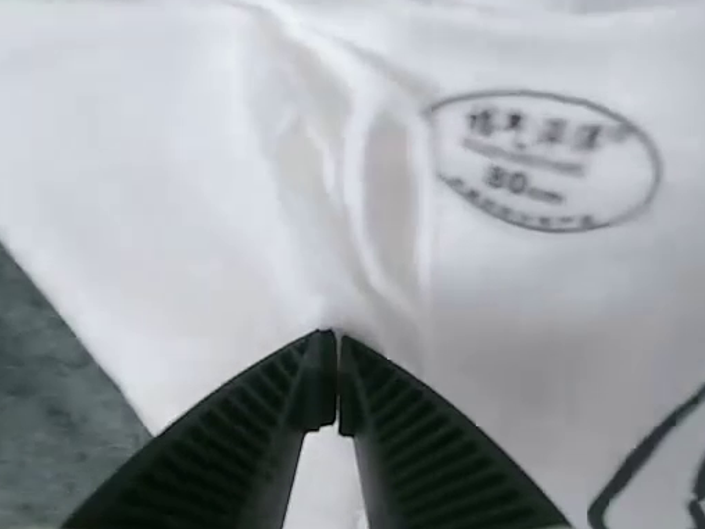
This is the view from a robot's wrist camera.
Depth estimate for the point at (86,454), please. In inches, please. Approx. 6.9 in.
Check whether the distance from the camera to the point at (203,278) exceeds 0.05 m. Yes.
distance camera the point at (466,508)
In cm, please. Approx. 8.7 cm.
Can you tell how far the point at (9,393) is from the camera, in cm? Approx. 16.6 cm.
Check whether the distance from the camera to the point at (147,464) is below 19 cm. Yes.
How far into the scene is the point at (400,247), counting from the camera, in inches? Approx. 4.8 in.
